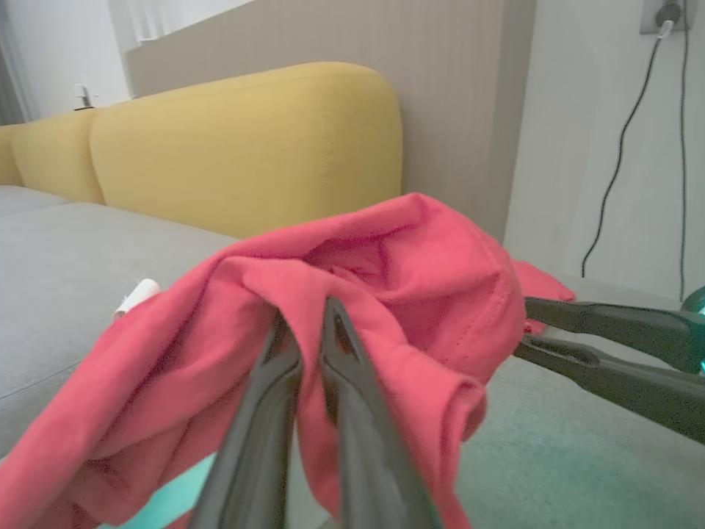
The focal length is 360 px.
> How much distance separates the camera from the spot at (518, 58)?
82.9 cm.
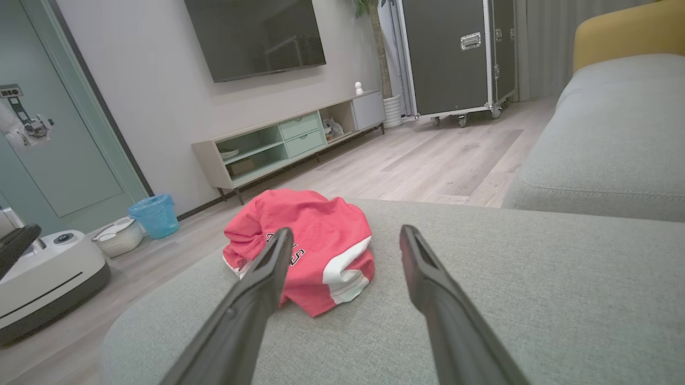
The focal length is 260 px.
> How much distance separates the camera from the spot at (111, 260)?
164.6 cm.
